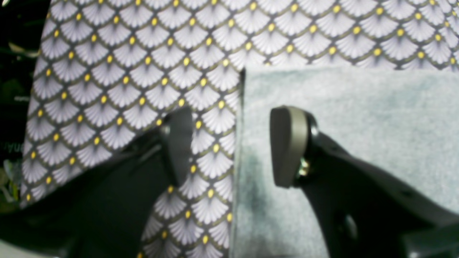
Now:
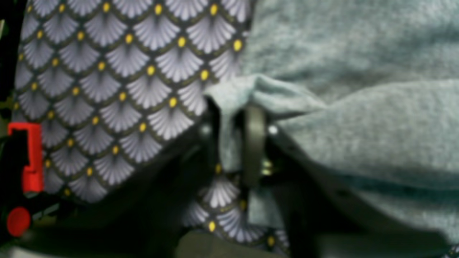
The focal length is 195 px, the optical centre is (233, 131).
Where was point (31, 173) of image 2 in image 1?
out of view
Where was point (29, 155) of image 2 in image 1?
out of view
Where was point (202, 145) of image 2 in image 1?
on the gripper
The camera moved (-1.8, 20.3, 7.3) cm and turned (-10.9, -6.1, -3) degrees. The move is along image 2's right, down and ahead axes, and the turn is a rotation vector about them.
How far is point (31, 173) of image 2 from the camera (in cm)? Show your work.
Same point in image 1: out of view, so can't triangulate
Depth by eye ≈ 15.5 cm
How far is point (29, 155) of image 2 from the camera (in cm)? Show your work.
Same point in image 1: out of view, so can't triangulate
Depth by eye ≈ 15.5 cm
